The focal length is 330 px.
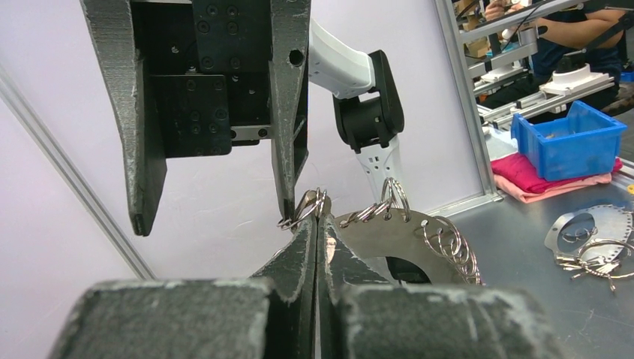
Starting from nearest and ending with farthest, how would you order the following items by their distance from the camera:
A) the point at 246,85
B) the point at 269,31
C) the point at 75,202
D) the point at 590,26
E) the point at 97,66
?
the point at 269,31 < the point at 246,85 < the point at 97,66 < the point at 75,202 < the point at 590,26

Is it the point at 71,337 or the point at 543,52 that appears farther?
the point at 543,52

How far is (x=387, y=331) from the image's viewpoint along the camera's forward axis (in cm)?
3.1

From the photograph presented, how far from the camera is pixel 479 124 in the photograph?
2.587ft

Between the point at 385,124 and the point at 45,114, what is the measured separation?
0.866 metres

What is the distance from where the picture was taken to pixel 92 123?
2.742 ft

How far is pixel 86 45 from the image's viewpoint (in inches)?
30.18

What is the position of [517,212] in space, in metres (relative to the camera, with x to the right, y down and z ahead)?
(0.468, 0.078, 0.743)

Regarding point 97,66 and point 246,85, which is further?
point 97,66

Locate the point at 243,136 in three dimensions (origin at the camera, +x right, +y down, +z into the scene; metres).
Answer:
(-0.047, -0.028, 0.209)

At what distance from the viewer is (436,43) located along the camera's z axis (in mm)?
740

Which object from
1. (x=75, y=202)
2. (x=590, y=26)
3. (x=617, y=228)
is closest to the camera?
(x=617, y=228)

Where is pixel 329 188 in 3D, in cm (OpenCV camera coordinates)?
(3.5, 2.5, 88.1)

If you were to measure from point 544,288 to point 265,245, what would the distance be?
0.678 metres

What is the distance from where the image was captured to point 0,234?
68.9 centimetres

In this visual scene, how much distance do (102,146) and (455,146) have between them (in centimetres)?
92.0

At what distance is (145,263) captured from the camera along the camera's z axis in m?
0.987

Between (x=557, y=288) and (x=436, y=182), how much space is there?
38.1 centimetres

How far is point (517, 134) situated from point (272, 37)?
93.3cm

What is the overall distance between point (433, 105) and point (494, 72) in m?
1.111

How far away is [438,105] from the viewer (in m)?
0.790

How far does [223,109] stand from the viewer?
0.635 feet

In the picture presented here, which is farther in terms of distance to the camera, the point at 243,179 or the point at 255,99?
the point at 243,179
